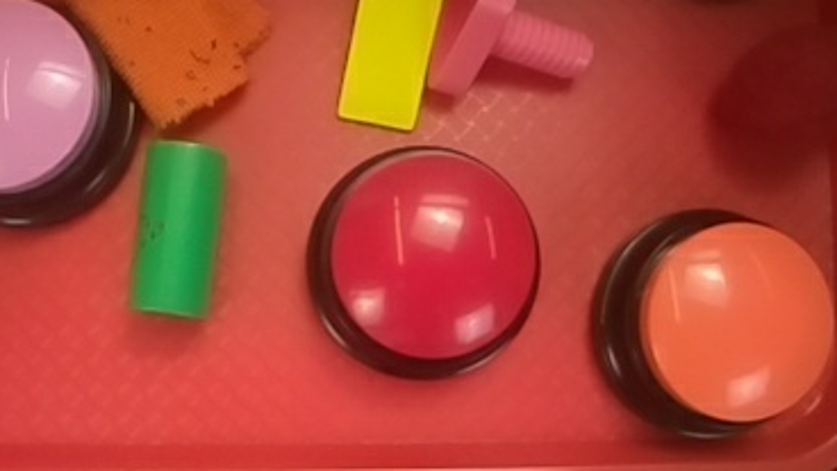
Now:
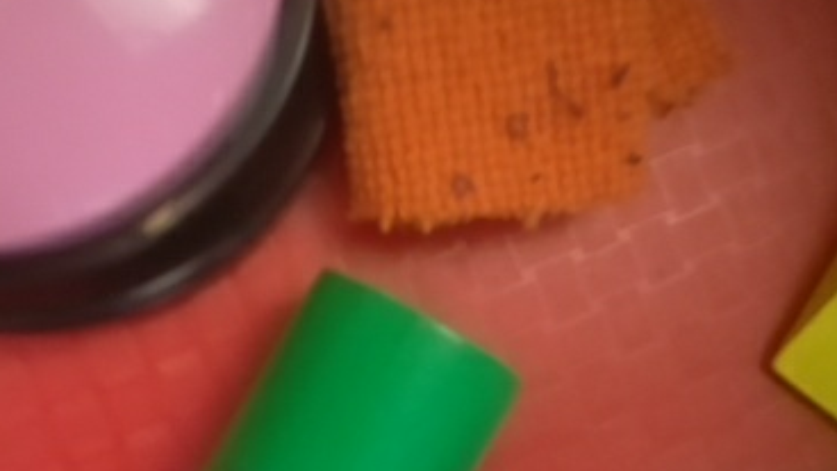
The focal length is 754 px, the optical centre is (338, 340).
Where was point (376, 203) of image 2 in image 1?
[158, 120]
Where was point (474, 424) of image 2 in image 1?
[205, 167]
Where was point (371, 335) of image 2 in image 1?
[161, 154]
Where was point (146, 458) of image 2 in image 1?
[125, 246]
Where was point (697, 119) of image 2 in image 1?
[271, 41]
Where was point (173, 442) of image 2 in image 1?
[132, 236]
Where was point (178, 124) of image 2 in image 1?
[80, 118]
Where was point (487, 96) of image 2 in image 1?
[175, 70]
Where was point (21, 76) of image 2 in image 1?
[32, 124]
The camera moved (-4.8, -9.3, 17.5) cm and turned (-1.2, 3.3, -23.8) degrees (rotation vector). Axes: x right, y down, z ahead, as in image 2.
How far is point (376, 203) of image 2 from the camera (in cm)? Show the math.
Same point in image 1: (158, 120)
Lens distortion: small
With the camera's turn undone = (158, 120) rotated by (1.2, -3.3, 23.8) degrees = (221, 36)
Disparity in y = 36 - 203 = -167 px
Pixels from centre = 36 - 340 = -304 px
Depth = (focal length × move down - pixels from centre × move ahead) / disparity = (754 × (-9.3) - (-304) × 17.5) / (-167) = (-7012.2 - (-5320)) / (-167) = -1692.2 / (-167) = 10.1 cm
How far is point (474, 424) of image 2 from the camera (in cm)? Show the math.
Same point in image 1: (205, 167)
Lens distortion: small
With the camera's turn undone = (205, 167) rotated by (1.2, -3.3, 23.8) degrees = (246, 101)
Disparity in y = 101 - 424 = -323 px
Pixels from centre = 101 - 340 = -239 px
Depth = (focal length × move down - pixels from centre × move ahead) / disparity = (754 × (-9.3) - (-239) × 17.5) / (-323) = (-7012.2 - (-4182.5)) / (-323) = -2829.7 / (-323) = 8.8 cm
